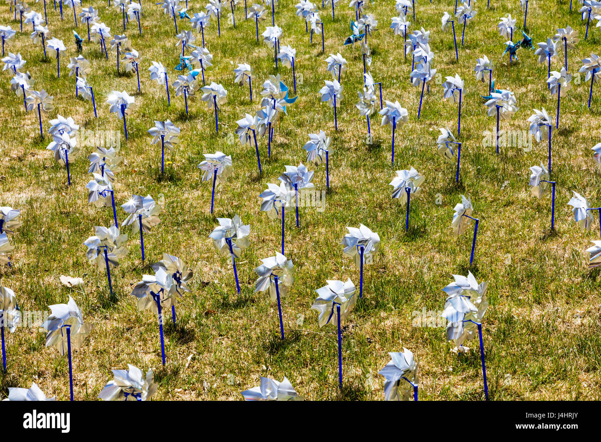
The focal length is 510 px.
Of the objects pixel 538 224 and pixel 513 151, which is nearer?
pixel 538 224

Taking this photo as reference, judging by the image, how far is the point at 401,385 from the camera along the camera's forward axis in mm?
2707

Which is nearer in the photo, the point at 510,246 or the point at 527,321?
the point at 527,321

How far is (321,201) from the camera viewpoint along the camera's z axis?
5.31m

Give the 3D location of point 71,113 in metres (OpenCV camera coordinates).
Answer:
(-3.41, -1.60, 7.60)

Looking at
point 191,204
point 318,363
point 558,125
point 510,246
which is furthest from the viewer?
point 558,125

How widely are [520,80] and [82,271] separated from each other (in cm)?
677

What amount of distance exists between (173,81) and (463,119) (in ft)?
15.8

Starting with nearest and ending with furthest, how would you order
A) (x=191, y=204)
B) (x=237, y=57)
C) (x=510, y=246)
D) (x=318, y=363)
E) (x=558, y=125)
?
(x=318, y=363)
(x=510, y=246)
(x=191, y=204)
(x=558, y=125)
(x=237, y=57)

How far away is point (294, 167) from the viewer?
4359 mm

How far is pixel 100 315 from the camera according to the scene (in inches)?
156

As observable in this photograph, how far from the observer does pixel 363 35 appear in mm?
9242

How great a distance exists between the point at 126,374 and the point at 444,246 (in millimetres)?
2980

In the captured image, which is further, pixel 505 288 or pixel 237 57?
pixel 237 57

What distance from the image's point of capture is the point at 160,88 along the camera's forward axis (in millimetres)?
8414

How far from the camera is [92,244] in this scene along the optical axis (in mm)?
3918

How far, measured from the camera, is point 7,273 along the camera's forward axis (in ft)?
14.6

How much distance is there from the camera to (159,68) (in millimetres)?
7668

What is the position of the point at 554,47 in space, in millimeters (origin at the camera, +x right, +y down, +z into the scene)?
(3756, -2572, 7562)

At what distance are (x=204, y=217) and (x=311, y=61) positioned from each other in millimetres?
4962

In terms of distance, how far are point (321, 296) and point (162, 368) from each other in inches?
49.4

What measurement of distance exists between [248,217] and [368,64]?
4.83 m

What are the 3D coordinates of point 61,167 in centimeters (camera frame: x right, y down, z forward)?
(-290, -65, 618)
